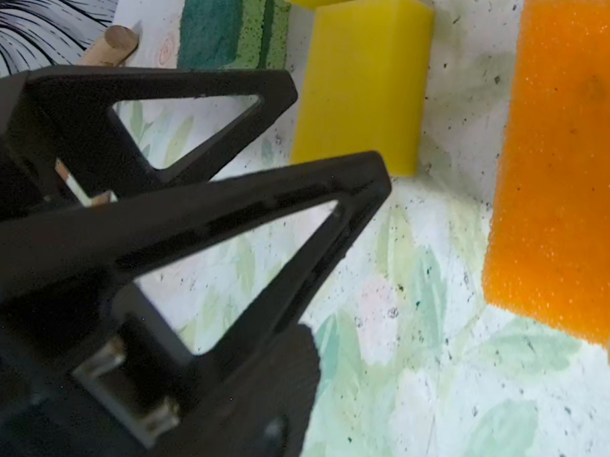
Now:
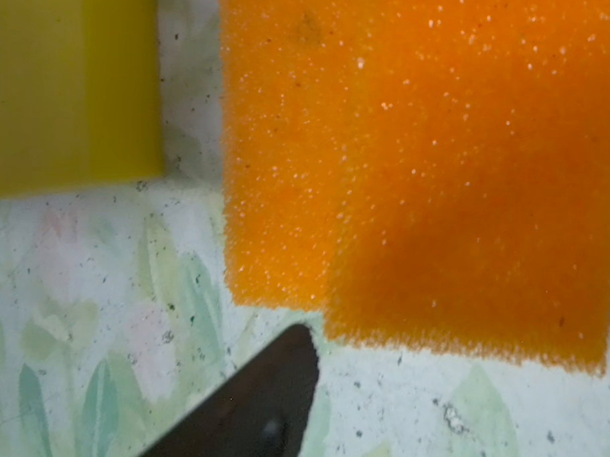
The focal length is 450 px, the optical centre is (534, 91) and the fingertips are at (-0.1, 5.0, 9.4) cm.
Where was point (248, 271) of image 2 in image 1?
[503, 277]
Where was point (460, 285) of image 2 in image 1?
out of view
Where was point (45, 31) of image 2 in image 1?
[359, 45]
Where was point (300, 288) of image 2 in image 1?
[550, 307]
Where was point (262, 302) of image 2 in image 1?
[512, 308]
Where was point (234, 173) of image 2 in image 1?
[504, 191]
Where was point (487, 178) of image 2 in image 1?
out of view
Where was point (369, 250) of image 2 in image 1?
out of view
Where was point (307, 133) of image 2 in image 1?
[577, 174]
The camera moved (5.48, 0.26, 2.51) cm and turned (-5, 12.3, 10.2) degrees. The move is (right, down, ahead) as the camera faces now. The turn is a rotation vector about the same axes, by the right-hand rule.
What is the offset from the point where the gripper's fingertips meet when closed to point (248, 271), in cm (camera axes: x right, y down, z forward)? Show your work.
Same point in image 1: (503, 277)
Lens distortion: small
With the camera's turn undone = (503, 277) rotated by (5, -12.3, -10.2) degrees = (437, 248)
Shift in x = 437 - 248 = 189 px
Pixels from centre = 437 - 534 = -97 px
Depth = (focal length * move right - pixels from centre * move ahead) / shift = (450 * 5.48 - (-97) * 2.51) / 189 = (2466 - (-243.47)) / 189 = 2709.47 / 189 = 14.3 cm
Right of the camera: about -9.1 cm
Down from the camera: about 5.3 cm
From the fingertips = (right, down, depth) - fingertips = (-9.1, 5.3, 14.3) - (-0.1, 5.0, 9.4) = (-9.0, 0.3, 4.9) cm
If I closed now, would that point be between the fingertips? no
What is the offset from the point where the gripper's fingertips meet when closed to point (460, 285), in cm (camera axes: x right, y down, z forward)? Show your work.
Same point in image 1: out of view, so can't triangulate
Estimated depth: about 10.3 cm
Right of the camera: about -1.7 cm
Down from the camera: about 4.1 cm
From the fingertips = (right, down, depth) - fingertips = (-1.7, 4.1, 10.3) - (-0.1, 5.0, 9.4) = (-1.6, -0.9, 0.9) cm
If I closed now, would that point be between the fingertips? maybe
